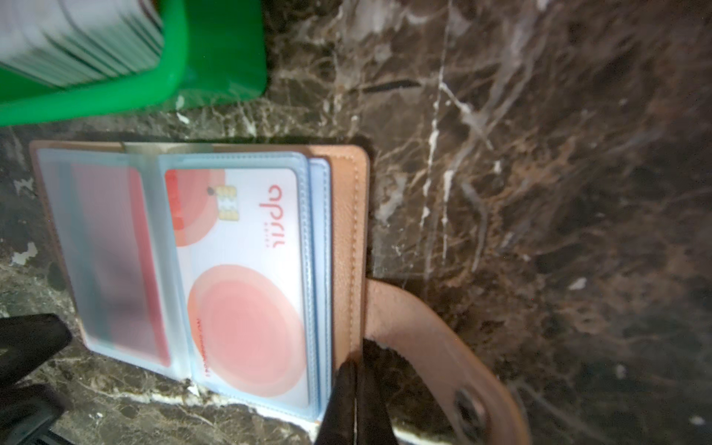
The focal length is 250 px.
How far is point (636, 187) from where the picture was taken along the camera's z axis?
6.3 cm

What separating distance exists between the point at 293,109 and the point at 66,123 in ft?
0.394

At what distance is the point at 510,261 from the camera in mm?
74

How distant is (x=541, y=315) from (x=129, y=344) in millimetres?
181

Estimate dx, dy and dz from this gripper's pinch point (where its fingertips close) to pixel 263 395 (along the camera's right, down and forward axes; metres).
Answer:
(-0.037, 0.014, 0.008)

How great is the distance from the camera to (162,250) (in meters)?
0.103

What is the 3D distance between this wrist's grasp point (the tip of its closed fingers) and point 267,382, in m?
0.036

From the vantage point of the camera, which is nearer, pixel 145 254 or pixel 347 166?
pixel 347 166

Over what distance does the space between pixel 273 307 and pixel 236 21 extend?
0.268 ft

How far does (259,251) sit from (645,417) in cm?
12.6

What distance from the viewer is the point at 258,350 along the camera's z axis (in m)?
0.098

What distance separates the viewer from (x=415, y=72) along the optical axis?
7.2 cm

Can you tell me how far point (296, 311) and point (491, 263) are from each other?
0.066 metres

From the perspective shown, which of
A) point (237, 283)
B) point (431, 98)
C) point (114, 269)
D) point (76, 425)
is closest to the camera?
point (431, 98)

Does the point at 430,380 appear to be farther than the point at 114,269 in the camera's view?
No

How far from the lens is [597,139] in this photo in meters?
0.063

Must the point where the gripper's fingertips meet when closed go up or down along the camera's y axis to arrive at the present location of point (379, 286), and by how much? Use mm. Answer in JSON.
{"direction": "up", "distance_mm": 33}

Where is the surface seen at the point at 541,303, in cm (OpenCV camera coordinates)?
(5.6, 2.1, 7.4)

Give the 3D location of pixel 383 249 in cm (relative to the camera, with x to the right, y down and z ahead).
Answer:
(1.0, 0.6, 8.5)

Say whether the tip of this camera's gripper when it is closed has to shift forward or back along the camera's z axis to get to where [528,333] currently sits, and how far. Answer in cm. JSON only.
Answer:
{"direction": "back", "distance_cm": 1.8}

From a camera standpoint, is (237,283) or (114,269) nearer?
(237,283)

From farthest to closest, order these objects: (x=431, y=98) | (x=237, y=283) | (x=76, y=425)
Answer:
1. (x=76, y=425)
2. (x=237, y=283)
3. (x=431, y=98)

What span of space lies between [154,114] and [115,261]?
6.5 centimetres

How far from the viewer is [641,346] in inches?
2.71

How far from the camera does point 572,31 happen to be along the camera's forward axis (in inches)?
2.38

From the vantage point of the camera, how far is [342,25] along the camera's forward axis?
75mm

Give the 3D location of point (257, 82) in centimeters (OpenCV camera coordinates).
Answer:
(-3.0, -4.2, 7.8)
